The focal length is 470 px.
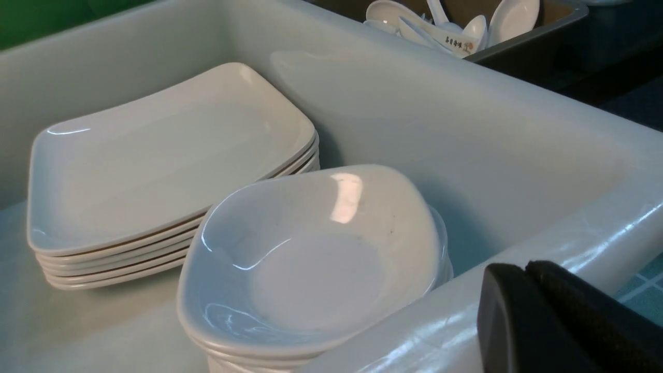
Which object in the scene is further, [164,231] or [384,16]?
[384,16]

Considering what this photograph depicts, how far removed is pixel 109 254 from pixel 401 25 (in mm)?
365

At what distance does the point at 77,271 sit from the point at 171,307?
0.228 ft

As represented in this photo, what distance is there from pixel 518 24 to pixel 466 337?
0.42 metres

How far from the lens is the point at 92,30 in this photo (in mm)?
441

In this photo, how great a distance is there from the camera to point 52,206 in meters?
0.37

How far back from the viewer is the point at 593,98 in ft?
1.46

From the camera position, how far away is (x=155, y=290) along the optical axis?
36.8cm

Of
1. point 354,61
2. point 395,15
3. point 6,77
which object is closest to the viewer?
point 354,61

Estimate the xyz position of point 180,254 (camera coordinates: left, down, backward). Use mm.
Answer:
(112, 46, -343)

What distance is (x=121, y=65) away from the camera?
1.526 ft

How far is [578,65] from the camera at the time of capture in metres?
0.50

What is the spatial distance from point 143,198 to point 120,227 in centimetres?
3.1

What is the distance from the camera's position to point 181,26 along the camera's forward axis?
47.5 cm

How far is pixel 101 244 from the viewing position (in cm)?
32.1

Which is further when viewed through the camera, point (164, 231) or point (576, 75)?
point (576, 75)

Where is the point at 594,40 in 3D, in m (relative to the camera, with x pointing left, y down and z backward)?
(-0.274, -0.160, -0.494)

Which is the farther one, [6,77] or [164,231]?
[6,77]

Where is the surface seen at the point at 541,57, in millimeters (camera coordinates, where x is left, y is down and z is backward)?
(-199, -129, -449)

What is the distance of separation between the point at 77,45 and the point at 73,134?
3.25 inches

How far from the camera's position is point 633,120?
1.327 feet

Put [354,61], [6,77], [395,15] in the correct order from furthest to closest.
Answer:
[395,15] > [6,77] > [354,61]

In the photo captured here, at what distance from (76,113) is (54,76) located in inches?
1.58
